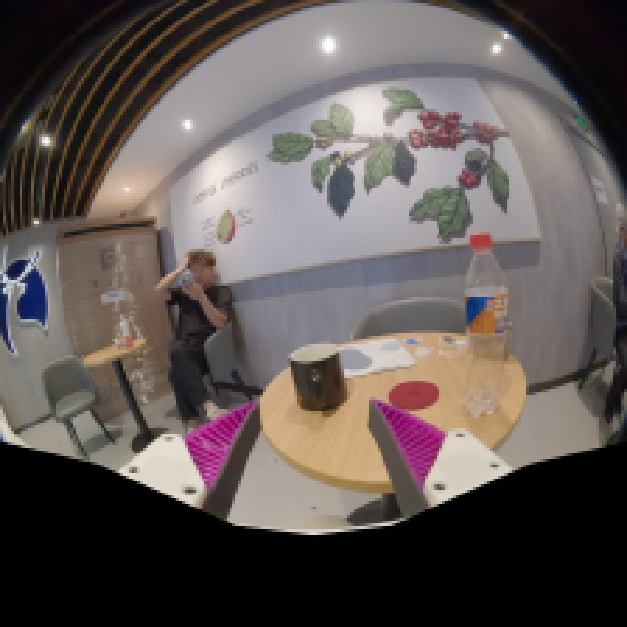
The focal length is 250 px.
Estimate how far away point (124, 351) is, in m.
1.17
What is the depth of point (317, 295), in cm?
164.8
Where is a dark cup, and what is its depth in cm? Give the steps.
Pixel: (317, 376)
Opposite edges: (295, 381), (342, 373)
Span in pixels = √((342 - 295)² + (381 - 373)²) = 48 px
Physical span ≈ 8.0 cm
Depth = focal length × physical span / span in pixels = 250 × 8.0 / 48 = 41.7 cm
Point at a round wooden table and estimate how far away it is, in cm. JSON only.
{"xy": [351, 443], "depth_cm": 29.4}
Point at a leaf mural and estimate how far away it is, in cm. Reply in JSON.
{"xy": [393, 155], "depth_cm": 115.6}
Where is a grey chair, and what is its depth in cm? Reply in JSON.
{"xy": [418, 317], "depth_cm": 127.6}
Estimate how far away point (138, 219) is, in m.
2.09
